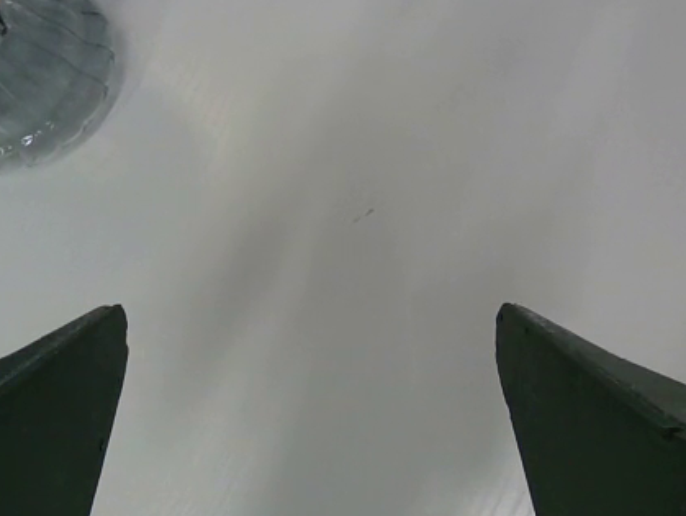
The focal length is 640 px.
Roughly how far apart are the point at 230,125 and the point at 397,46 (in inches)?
3.41

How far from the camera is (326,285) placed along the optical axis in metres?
0.276

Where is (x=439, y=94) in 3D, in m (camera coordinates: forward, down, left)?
(0.290, -0.074, -0.043)

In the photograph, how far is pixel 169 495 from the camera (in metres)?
0.263

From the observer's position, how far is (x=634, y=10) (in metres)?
0.287

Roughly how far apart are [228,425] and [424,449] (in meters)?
0.081

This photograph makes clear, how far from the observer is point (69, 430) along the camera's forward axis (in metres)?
0.114

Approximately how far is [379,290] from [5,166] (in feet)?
0.621

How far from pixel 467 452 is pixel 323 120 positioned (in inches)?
6.16

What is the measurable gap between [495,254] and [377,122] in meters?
0.080

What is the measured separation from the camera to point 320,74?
30.1cm

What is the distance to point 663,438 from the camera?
0.263ft

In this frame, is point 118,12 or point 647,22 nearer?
point 647,22

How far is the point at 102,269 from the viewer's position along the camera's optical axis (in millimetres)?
292

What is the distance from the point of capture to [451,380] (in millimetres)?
259

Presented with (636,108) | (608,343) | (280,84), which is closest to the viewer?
(608,343)

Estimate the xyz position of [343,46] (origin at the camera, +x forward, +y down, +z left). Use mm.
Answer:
(303, -101, 0)

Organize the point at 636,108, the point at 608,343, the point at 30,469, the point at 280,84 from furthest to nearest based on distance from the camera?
1. the point at 280,84
2. the point at 636,108
3. the point at 608,343
4. the point at 30,469

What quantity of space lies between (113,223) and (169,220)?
1.11 inches

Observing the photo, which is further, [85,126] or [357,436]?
[85,126]

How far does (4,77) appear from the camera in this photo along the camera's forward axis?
26.0cm

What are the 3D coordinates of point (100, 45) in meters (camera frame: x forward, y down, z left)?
(0.303, -0.103, 0.118)
